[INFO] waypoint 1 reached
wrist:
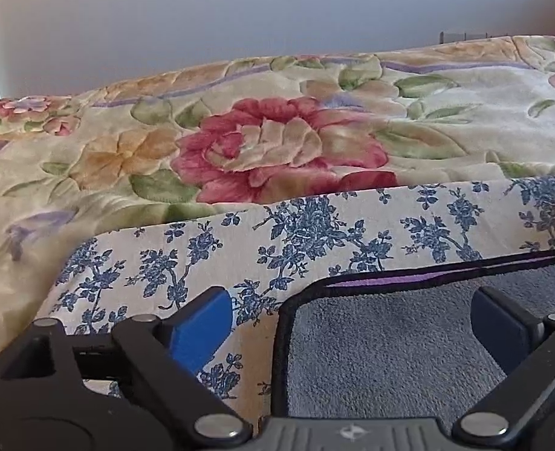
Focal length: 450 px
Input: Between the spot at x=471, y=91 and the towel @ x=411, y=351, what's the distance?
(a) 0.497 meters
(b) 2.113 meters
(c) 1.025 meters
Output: (a)
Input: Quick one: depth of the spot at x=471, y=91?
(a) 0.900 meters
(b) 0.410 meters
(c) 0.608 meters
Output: (c)
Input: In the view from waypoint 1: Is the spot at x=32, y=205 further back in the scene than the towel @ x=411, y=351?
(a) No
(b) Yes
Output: (b)
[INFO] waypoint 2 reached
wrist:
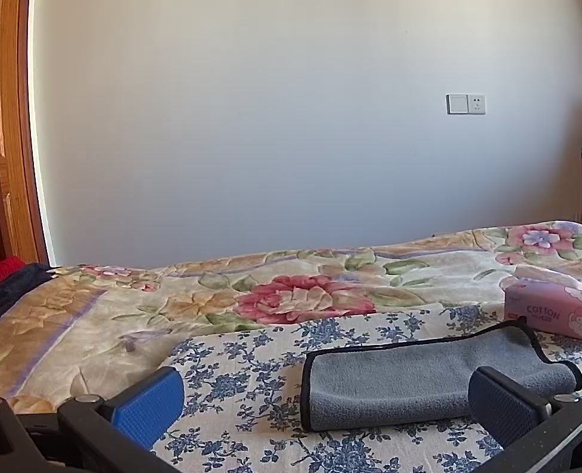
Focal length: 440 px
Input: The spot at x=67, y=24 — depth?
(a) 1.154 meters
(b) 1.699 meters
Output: (b)
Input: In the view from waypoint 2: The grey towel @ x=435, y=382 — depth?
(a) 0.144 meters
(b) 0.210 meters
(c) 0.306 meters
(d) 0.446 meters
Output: (d)
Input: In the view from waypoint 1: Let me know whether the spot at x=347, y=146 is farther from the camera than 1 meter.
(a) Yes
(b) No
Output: (b)
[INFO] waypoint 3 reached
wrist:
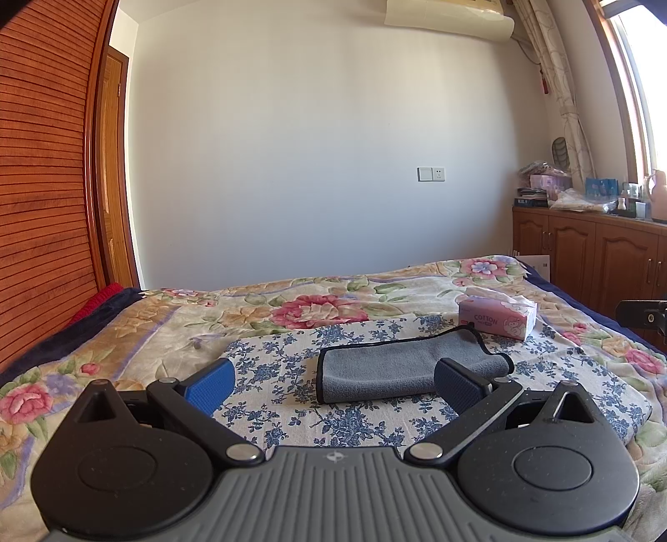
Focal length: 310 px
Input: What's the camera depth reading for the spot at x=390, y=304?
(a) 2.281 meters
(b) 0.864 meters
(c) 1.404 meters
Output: (b)
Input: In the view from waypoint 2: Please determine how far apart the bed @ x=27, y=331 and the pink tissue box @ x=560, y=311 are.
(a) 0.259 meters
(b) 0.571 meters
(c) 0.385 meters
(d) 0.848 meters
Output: (d)
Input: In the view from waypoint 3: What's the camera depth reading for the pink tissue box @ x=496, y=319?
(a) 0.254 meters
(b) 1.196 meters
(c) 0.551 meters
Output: (c)
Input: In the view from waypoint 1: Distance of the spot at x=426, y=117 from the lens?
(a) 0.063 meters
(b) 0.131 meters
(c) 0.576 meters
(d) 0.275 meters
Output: (c)
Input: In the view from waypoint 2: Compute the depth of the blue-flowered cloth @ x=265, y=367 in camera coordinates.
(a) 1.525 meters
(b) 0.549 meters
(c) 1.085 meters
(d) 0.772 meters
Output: (b)
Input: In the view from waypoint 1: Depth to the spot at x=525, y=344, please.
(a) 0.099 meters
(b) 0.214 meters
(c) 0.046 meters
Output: (a)
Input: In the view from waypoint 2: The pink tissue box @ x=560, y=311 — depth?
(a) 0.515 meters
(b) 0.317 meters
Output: (a)
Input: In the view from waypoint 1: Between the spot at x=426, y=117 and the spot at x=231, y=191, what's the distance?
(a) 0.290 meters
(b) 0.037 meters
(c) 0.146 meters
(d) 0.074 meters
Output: (a)
